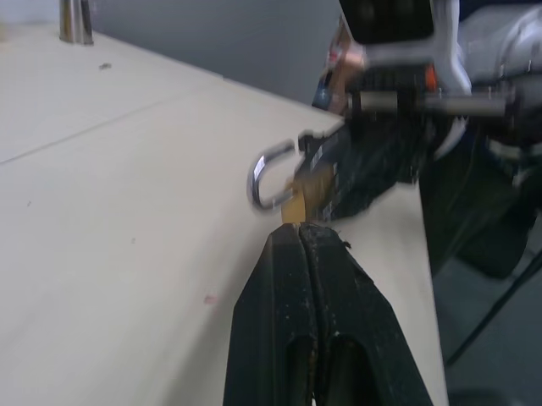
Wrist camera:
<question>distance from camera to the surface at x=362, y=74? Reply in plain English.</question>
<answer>6.4 inches.</answer>
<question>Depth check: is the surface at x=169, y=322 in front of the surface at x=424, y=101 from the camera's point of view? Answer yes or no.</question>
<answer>No</answer>
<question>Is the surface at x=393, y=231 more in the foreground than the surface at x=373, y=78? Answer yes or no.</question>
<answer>No</answer>
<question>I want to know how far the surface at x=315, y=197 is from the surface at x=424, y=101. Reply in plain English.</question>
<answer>Around 3.1 inches.</answer>
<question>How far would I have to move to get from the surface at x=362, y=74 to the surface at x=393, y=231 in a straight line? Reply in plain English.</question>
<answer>Approximately 8.0 inches.</answer>
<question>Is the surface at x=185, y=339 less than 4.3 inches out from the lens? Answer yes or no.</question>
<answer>No</answer>
